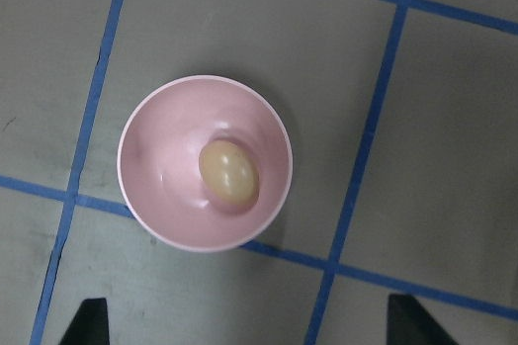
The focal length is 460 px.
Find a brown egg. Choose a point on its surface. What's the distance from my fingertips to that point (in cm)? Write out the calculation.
Where the fingertips would meet: pixel (243, 307), depth: about 16.0 cm
Brown egg: pixel (228, 170), depth: about 36.8 cm
Ahead = object depth - fingertip depth = 36.8 - 16.0 = 20.8 cm
Right of the fingertips: about 0.3 cm
Down from the fingertips: about -3.4 cm
Straight-line distance = sqrt(ahead^2 + right^2 + down^2) = sqrt(20.8^2 + 0.3^2 + (-3.4)^2) = 21.1 cm
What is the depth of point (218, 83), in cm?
35.2
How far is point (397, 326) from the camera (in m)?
0.138
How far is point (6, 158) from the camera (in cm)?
41.1
